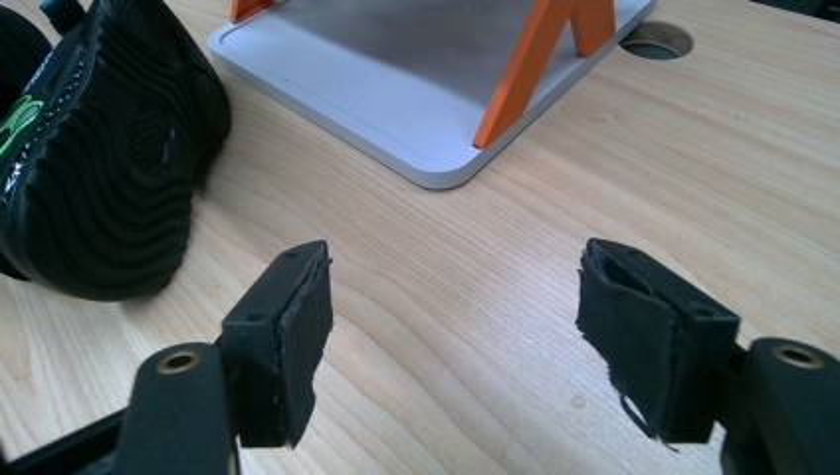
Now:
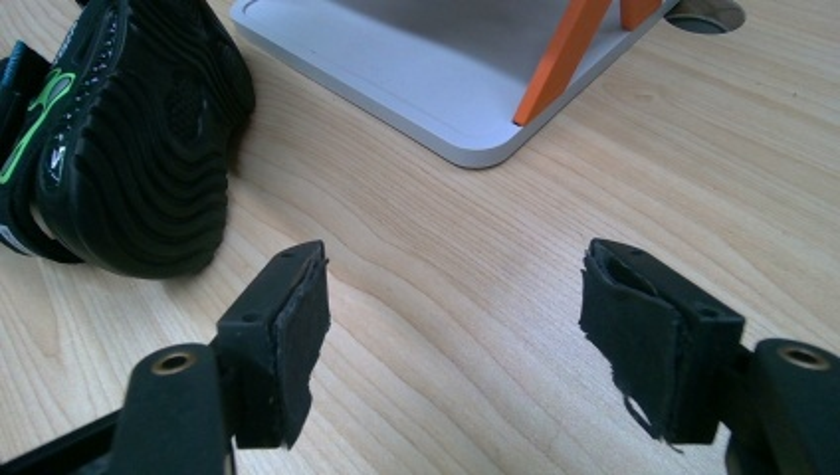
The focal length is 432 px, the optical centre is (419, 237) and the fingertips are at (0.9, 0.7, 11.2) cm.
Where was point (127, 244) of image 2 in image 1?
[76, 268]
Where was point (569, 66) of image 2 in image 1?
[525, 90]
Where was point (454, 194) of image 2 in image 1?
[418, 214]
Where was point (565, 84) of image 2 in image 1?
[523, 107]
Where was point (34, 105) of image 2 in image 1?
[2, 129]
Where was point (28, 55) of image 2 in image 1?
out of view
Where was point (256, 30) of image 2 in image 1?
[233, 60]
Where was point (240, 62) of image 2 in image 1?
[217, 90]
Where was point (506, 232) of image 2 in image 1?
[466, 250]
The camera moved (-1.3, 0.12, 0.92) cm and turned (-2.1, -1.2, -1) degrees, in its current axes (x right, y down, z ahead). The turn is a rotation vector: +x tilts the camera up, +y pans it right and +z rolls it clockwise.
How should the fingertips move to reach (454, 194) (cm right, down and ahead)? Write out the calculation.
In image 1: (418, 214)
Lens distortion: small
Without the rotation = (418, 214) rotated by (2.1, 1.2, 1) degrees = (428, 198)
Shift in x = 428 - 454 = -26 px
Pixels from centre = 428 - 419 = 9 px
Depth = (focal length · move right - pixels from centre · move ahead) / shift = (432 · (-1.3) - 9 · 0.92) / (-26) = (-561.6 - 8.28) / (-26) = -569.88 / (-26) = 21.9 cm
Right of the camera = (x - centre x) · depth / focal length = (454 - 419) · 21.9 / 432 = 1.8 cm
Down from the camera = (y - centre y) · depth / focal length = (194 - 237) · 21.9 / 432 = -2.2 cm
From the fingertips = (right, down, depth) - fingertips = (1.8, -2.2, 21.9) - (0.9, 0.7, 11.2) = (0.9, -2.9, 10.7) cm
Between the fingers? no
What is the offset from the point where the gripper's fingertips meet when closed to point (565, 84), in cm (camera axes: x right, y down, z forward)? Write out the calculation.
In image 1: (523, 107)
Lens distortion: small
Without the rotation = (523, 107) rotated by (2.1, 1.2, 1) degrees = (536, 91)
Shift in x = 536 - 565 = -29 px
Pixels from centre = 536 - 419 = 117 px
Depth = (focal length · move right - pixels from centre · move ahead) / shift = (432 · (-1.3) - 117 · 0.92) / (-29) = (-561.6 - 107.64) / (-29) = -669.24 / (-29) = 23.1 cm
Right of the camera = (x - centre x) · depth / focal length = (565 - 419) · 23.1 / 432 = 7.8 cm
Down from the camera = (y - centre y) · depth / focal length = (84 - 237) · 23.1 / 432 = -8.2 cm
From the fingertips = (right, down, depth) - fingertips = (7.8, -8.2, 23.1) - (0.9, 0.7, 11.2) = (6.9, -8.9, 11.9) cm
Between the fingers? no
